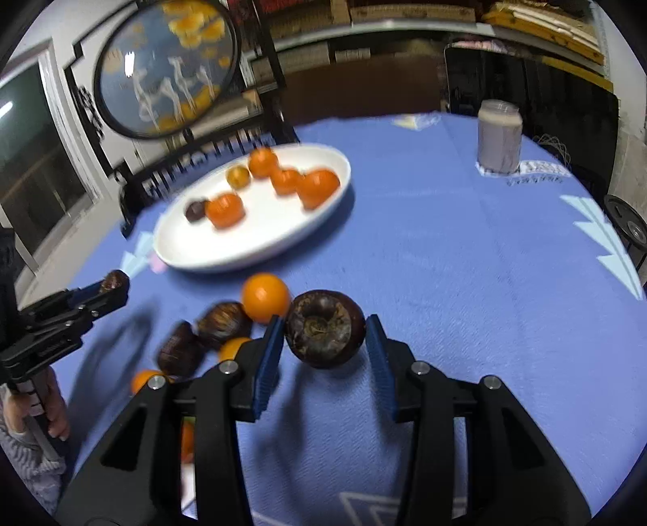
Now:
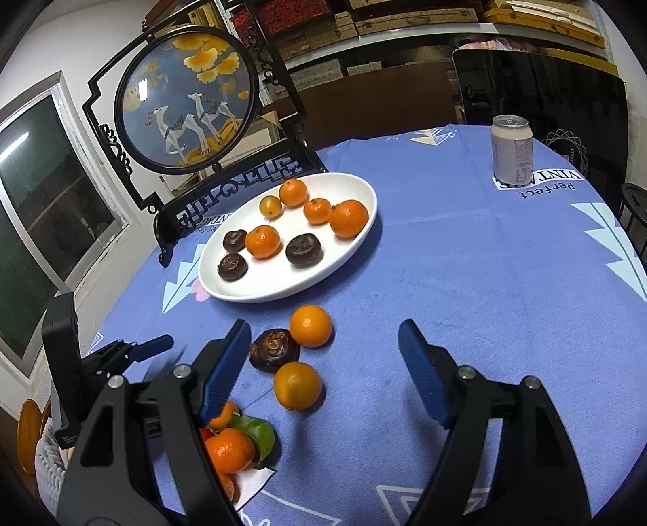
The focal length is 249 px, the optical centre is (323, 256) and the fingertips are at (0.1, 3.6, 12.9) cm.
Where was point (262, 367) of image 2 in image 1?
[206, 342]
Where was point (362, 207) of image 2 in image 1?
[334, 177]
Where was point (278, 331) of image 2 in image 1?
[230, 303]
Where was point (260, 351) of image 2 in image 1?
[206, 324]
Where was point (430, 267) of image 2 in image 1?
[406, 243]
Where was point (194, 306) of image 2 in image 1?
[149, 276]
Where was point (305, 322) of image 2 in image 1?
[259, 293]
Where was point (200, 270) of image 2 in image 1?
[158, 239]
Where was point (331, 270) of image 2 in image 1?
[294, 240]
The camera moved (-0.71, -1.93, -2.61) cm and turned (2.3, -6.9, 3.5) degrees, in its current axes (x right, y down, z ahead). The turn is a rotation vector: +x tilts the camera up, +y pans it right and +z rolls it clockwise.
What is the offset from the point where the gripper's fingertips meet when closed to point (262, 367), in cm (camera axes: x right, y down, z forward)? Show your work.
Match in image 1: (206, 342)
Lens distortion: too large to triangulate
Estimated depth ≈ 19.1 cm
Right of the camera ≈ -5.2 cm
Down from the camera ≈ 9.4 cm
Offset = (right, down, depth) − fingertips = (-5.2, 9.4, 19.1) − (0.1, 3.6, 12.9) = (-5.3, 5.8, 6.2) cm
Between the fingers? no
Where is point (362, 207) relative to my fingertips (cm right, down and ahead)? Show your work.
Match in image 1: (334, 177)
Lens distortion: too large to triangulate
Estimated depth ≈ 26.8 cm
Right of the camera ≈ 4.3 cm
Down from the camera ≈ -5.4 cm
Offset = (right, down, depth) − fingertips = (4.3, -5.4, 26.8) − (0.1, 3.6, 12.9) = (4.2, -9.0, 13.9) cm
Between the fingers? no
